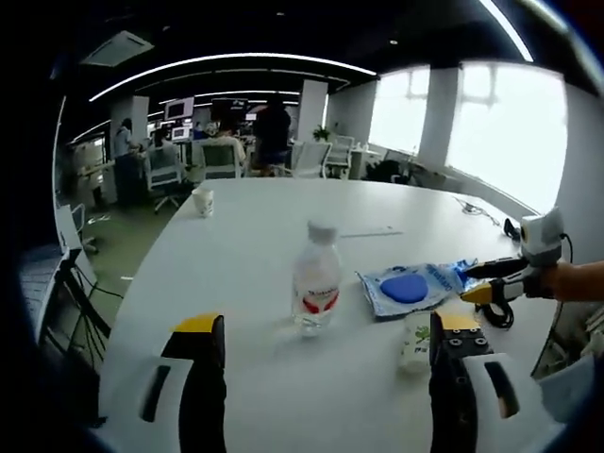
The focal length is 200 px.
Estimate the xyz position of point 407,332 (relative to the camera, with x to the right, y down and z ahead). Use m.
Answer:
(0.125, 0.145, 0.244)

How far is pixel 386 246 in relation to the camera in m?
0.52

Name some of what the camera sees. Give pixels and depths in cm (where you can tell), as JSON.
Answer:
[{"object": "wipes pack", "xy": [415, 287], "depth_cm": 36.2}, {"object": "paper cup", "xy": [203, 200], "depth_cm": 51.7}, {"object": "small white bottle", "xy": [414, 341], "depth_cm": 21.8}, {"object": "clear bottle", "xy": [316, 281]}, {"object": "white tabletop", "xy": [283, 226], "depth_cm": 55.1}]

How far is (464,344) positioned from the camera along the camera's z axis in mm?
63

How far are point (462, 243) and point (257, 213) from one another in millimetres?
726

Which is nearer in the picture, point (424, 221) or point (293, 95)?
point (424, 221)

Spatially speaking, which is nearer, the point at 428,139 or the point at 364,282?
the point at 364,282

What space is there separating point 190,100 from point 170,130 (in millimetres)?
594

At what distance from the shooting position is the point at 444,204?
3.324 feet

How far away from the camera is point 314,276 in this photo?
0.21 metres

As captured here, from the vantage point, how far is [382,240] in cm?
55.0

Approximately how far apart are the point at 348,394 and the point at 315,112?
5.75 m

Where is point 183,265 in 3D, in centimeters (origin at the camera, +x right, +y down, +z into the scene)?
(-29.4, 7.2, 35.0)

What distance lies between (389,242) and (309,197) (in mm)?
373

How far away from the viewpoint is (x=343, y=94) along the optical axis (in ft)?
16.59

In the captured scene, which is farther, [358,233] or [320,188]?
[320,188]

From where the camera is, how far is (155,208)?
2098 millimetres

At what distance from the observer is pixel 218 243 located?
1.455ft
